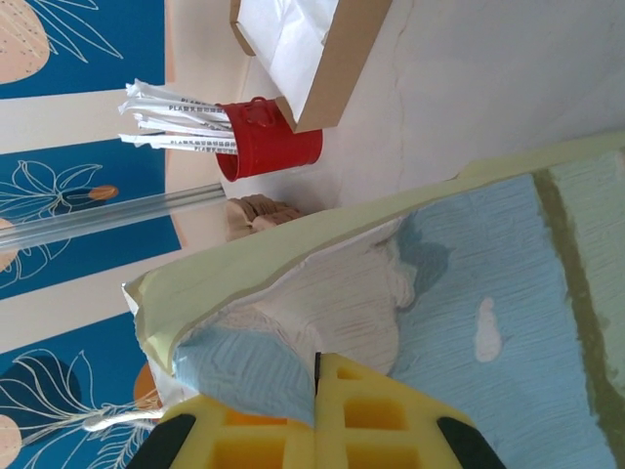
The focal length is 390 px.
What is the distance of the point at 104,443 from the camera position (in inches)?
29.24

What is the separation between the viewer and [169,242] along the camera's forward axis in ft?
3.087

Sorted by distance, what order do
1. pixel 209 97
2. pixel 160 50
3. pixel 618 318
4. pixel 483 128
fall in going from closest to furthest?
pixel 618 318 < pixel 483 128 < pixel 160 50 < pixel 209 97

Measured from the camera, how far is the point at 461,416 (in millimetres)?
64

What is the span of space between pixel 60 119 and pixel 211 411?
0.694 meters

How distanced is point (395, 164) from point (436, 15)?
13.4 centimetres

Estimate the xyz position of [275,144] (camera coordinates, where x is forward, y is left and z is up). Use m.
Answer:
(0.457, 0.041, 0.108)

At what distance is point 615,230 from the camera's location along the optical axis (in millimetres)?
195

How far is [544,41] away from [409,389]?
0.252 meters

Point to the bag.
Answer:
(469, 293)

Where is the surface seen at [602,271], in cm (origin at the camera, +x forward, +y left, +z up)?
(19.5, -14.9, -1.9)

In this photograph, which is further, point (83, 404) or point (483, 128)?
point (83, 404)

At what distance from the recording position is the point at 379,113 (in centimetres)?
38.3

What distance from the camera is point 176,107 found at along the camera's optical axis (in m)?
0.440

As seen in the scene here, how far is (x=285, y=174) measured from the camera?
0.611 meters

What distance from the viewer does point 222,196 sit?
101.8cm

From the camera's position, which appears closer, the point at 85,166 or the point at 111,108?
the point at 111,108

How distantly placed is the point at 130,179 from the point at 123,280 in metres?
0.232
